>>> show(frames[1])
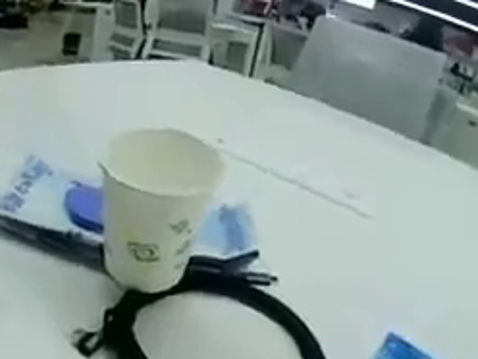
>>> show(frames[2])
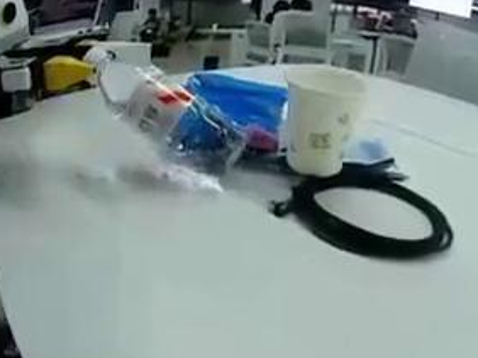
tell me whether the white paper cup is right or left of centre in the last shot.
right
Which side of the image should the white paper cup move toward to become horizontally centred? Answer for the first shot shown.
right
